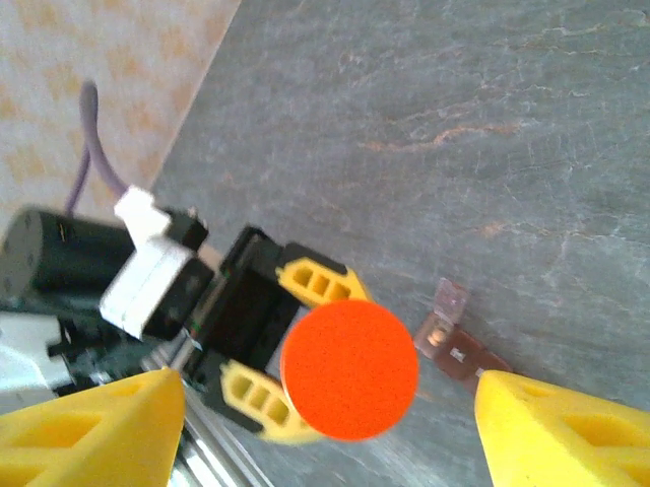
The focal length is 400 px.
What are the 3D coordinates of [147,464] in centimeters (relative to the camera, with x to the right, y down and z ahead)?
(-3.5, 4.3, 7.6)

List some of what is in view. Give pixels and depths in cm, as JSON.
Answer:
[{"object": "pale pill", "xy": [438, 334], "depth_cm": 36.8}, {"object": "round orange cap", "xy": [350, 368], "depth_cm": 14.2}]

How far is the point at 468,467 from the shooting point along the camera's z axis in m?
0.341

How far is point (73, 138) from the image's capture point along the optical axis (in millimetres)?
644

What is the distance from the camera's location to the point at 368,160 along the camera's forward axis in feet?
1.509

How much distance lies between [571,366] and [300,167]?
36.2cm

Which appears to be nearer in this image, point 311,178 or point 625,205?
point 625,205

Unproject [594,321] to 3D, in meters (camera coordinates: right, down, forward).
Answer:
(0.211, 0.065, 0.313)

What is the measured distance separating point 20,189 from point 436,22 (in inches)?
25.78

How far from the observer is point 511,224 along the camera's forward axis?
14.24 inches

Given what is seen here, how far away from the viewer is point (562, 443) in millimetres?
61

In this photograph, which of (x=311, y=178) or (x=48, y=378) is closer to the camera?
(x=48, y=378)

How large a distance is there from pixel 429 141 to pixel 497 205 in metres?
0.103

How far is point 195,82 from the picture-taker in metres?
0.750

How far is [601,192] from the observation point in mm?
328

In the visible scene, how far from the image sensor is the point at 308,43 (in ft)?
1.812

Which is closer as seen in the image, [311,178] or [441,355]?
[441,355]

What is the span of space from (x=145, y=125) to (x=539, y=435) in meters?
0.787
